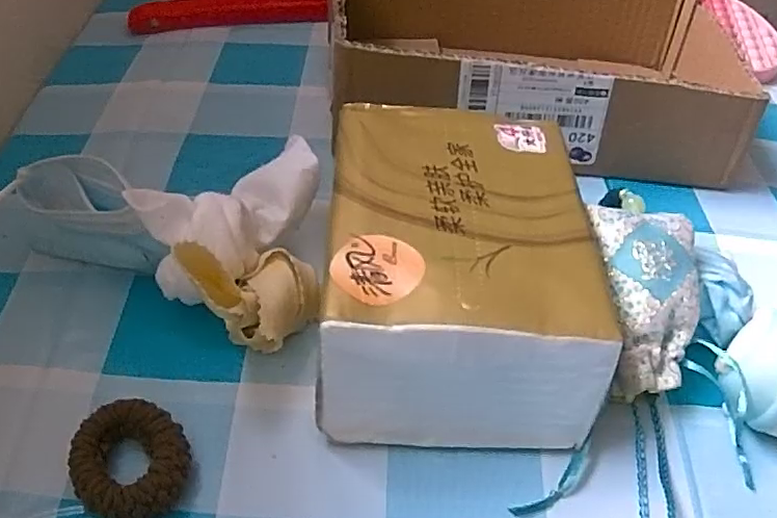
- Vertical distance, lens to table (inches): 9
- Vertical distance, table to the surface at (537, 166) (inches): 2
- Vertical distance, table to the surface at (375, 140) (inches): 2
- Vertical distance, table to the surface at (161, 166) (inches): 0
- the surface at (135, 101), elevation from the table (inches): 0
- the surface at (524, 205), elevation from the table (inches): 2
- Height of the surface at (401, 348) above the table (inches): 2
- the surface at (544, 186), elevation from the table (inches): 2
